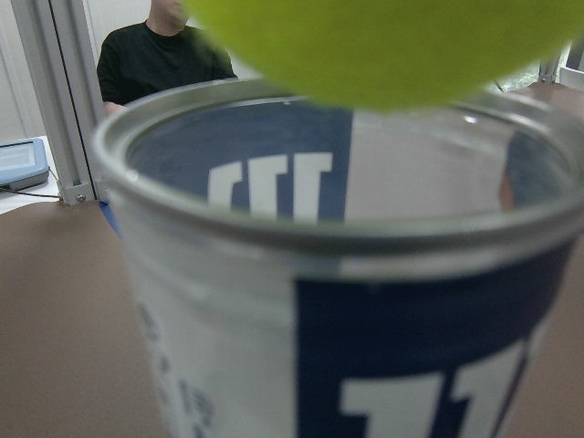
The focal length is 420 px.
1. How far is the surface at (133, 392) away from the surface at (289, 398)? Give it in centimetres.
17 cm
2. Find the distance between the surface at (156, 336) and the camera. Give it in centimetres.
13 cm
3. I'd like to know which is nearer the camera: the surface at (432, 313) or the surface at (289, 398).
the surface at (432, 313)
